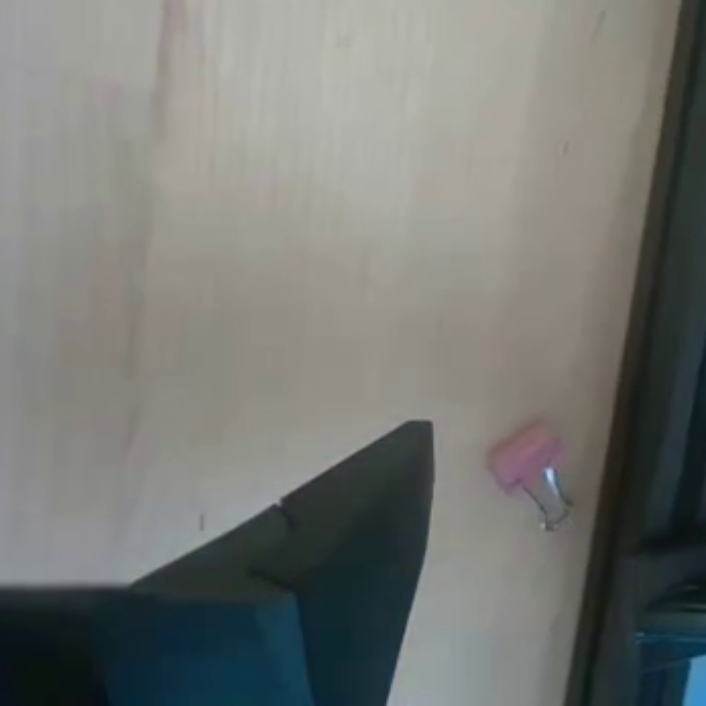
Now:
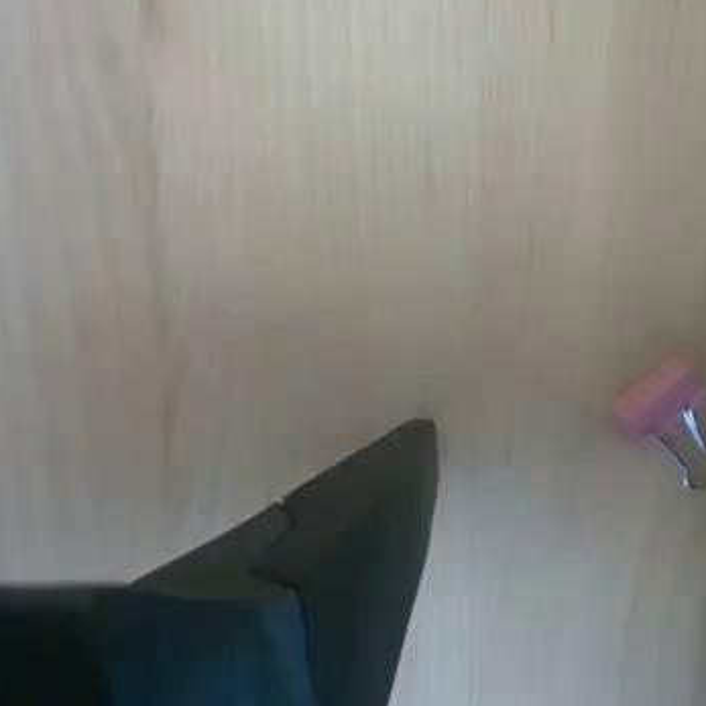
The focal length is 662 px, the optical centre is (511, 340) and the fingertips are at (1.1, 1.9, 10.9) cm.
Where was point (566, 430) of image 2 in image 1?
[450, 476]
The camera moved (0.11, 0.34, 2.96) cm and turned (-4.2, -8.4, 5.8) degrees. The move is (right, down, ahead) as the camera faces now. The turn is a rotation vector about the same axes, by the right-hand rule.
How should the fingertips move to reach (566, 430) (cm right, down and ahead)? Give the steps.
In image 1: (450, 476)
Lens distortion: small
With the camera's turn undone = (450, 476) rotated by (4.2, 8.4, -5.8) degrees = (559, 426)
Parallax in x = 559 - 566 = -7 px, too small to triangulate
Estimated depth ≈ 10.9 cm
Right of the camera = (x - centre x) * depth / focal length = (566 - 511) * 10.9 / 662 = 0.9 cm
Down from the camera = (y - centre y) * depth / focal length = (430 - 340) * 10.9 / 662 = 1.5 cm
From the fingertips = (right, down, depth) - fingertips = (0.9, 1.5, 10.9) - (1.1, 1.9, 10.9) = (-0.2, -0.4, 0.0) cm
Would the fingertips close on that exact spot? yes
